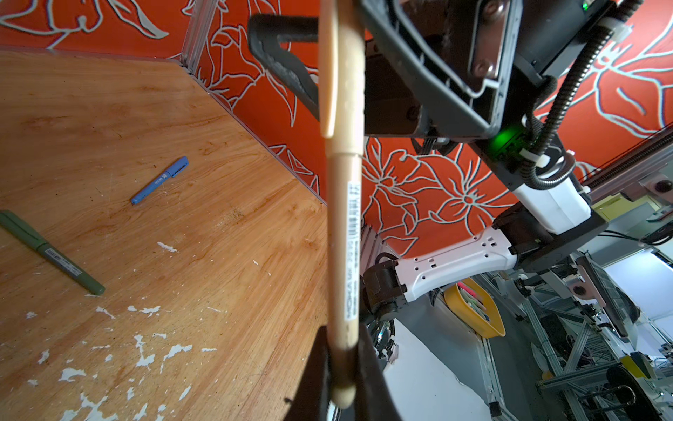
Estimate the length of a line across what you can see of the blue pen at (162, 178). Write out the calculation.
True span ~ 12.9 cm
Opposite edges: (132, 203), (187, 159)
Apparent span = sqrt((187 - 132)**2 + (203 - 159)**2) = 70 px
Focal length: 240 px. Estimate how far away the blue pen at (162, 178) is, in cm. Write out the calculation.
Distance from the camera = focal length * true span / apparent span = 240 * 12.9 / 70 = 44.2 cm
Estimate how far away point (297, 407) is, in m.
0.060
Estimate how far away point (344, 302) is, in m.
0.075
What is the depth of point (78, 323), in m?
0.263
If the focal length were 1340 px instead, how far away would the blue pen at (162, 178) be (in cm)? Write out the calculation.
Distance from the camera = focal length * true span / apparent span = 1340 * 12.9 / 70 = 246.9 cm
